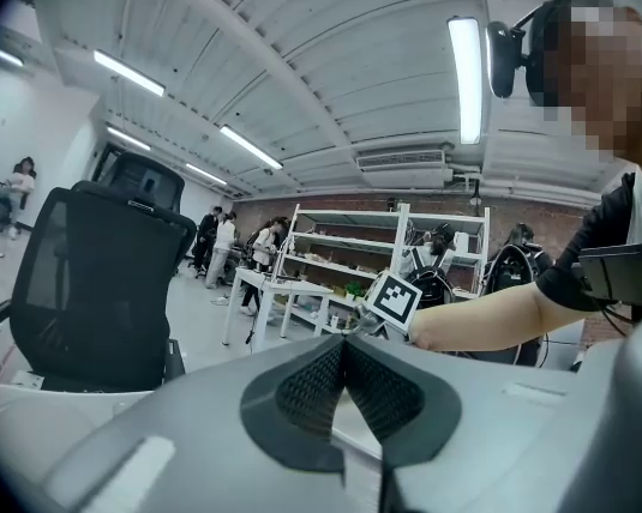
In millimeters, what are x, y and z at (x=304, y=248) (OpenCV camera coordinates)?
(-351, -160, 3759)

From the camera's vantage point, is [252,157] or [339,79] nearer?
[339,79]

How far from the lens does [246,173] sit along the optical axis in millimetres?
4194

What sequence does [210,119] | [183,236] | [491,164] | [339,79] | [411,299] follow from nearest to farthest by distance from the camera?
[411,299] < [183,236] < [339,79] < [491,164] < [210,119]

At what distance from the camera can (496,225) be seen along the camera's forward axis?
1.87 metres

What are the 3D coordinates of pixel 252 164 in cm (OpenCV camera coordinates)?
(-166.8, -216.0, 394.2)

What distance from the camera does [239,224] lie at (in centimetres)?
549.3

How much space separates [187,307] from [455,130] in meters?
4.02

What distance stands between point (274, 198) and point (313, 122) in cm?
282.5

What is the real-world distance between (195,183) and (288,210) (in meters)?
3.14

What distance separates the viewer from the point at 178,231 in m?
0.62

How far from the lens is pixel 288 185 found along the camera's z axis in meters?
4.38

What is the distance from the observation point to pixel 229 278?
13.400ft

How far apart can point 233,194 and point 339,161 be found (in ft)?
12.59

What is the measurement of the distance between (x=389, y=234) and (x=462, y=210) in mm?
1210

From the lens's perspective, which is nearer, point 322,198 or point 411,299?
point 411,299

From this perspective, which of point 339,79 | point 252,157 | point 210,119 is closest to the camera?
point 339,79

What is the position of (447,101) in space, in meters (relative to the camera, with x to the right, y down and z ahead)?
(1.254, -1.598, 1.218)

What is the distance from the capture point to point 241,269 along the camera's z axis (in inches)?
64.59

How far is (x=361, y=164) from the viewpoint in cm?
249.4

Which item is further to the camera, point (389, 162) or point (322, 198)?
point (322, 198)

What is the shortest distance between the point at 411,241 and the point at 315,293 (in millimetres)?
1586

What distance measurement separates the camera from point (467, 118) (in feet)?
3.35
